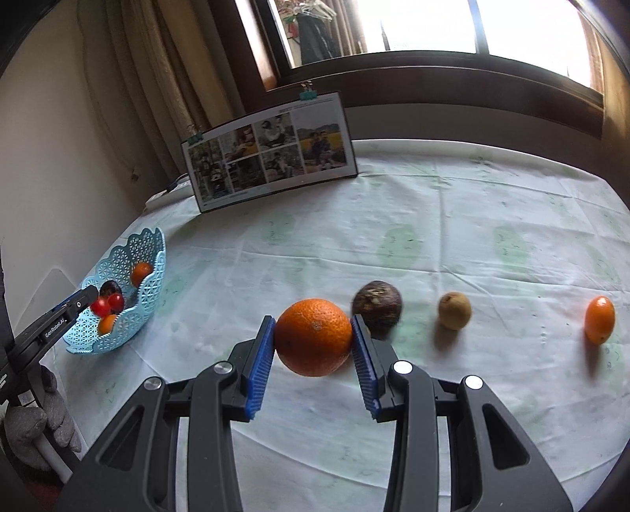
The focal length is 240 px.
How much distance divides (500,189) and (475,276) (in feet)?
0.594

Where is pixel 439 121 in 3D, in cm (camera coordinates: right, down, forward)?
(35.5, -38.9, 52.9)

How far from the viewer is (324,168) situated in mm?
365

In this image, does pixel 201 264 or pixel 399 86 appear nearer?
pixel 201 264

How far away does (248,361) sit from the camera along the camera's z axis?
0.262 ft

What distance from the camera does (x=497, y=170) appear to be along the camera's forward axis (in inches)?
11.29

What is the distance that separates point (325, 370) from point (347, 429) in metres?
0.059

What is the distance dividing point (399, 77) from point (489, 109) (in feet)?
0.882

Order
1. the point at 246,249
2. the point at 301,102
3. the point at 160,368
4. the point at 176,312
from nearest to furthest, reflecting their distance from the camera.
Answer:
the point at 160,368, the point at 176,312, the point at 246,249, the point at 301,102

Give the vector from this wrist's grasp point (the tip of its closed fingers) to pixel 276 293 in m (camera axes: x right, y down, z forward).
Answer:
(-0.035, -0.005, 0.097)

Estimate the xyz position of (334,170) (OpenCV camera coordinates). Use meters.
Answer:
(0.034, -0.141, 0.365)

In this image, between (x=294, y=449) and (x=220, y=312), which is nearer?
(x=294, y=449)

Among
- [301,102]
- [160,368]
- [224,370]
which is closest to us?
[224,370]

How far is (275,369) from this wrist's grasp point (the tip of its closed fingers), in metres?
0.066

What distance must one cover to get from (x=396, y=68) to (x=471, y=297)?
65.5 centimetres

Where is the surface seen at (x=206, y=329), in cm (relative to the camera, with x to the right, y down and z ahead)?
(-10.2, 6.7, 21.3)

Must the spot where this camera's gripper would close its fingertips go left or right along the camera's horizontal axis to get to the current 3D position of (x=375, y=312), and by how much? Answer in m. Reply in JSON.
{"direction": "right", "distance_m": 0.043}

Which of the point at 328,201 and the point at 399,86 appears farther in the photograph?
the point at 399,86

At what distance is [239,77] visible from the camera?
649 mm

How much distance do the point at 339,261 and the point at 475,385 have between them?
0.185 metres

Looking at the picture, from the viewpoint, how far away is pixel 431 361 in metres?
0.142

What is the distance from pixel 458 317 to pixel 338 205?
0.211m

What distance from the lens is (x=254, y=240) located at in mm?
302

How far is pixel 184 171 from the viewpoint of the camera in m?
0.829

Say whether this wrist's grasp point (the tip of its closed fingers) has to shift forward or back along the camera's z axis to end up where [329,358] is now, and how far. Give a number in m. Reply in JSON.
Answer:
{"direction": "back", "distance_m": 0.029}

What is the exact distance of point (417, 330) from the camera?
16.3cm

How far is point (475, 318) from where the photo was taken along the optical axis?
0.153m
